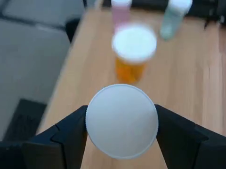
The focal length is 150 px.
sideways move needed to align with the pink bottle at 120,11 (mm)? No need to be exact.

right 9

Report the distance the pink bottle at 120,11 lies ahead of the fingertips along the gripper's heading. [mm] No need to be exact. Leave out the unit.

120

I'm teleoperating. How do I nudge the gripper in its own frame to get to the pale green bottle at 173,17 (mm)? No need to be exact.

right 78, up 73 and forward 121

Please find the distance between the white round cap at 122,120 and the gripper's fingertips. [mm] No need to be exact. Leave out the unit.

18

